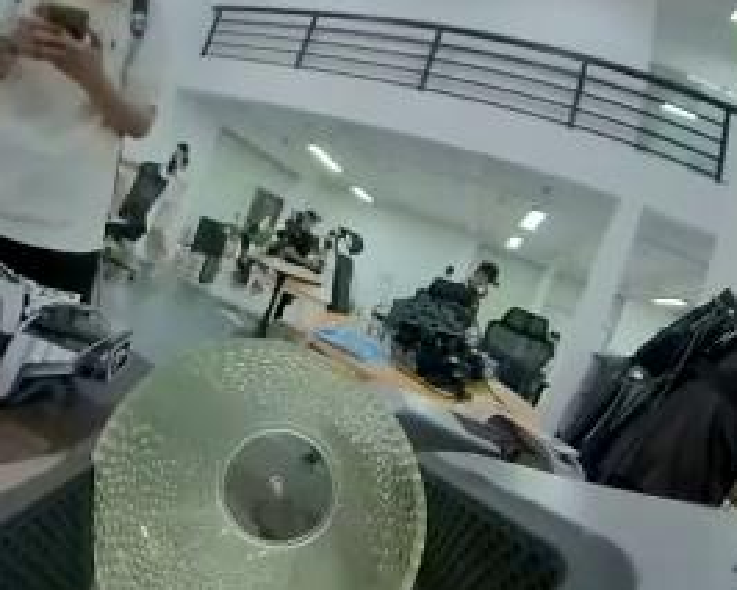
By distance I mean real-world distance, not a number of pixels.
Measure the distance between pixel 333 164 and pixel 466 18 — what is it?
2630mm

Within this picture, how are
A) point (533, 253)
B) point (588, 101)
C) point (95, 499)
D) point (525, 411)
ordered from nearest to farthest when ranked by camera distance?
point (95, 499), point (525, 411), point (588, 101), point (533, 253)

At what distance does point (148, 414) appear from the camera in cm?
9.3

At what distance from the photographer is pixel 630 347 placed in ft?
15.116

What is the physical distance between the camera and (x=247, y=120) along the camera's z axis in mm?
5262

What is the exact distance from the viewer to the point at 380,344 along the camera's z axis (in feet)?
4.795

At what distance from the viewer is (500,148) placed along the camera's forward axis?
156.44 inches

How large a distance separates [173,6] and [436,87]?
10.587 feet

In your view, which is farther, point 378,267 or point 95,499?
point 378,267

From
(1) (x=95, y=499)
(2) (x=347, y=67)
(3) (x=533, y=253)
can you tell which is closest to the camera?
(1) (x=95, y=499)

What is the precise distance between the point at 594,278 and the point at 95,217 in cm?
396.7

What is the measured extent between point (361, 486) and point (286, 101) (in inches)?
194.42

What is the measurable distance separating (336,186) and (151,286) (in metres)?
3.094

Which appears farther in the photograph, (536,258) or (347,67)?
(536,258)

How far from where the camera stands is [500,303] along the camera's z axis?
5.401m

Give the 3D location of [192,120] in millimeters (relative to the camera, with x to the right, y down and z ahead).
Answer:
(-2276, -2358, 4930)

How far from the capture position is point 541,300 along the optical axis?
17.360 ft

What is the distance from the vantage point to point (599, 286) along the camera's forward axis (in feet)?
12.203

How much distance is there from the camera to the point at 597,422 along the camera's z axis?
2.802m

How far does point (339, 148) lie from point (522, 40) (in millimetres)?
2479

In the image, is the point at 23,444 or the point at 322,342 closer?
the point at 23,444

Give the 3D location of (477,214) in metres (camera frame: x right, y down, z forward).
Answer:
(1.411, -0.997, 5.391)

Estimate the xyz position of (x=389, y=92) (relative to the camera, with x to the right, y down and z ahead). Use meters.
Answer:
(0.292, -2.107, 4.177)
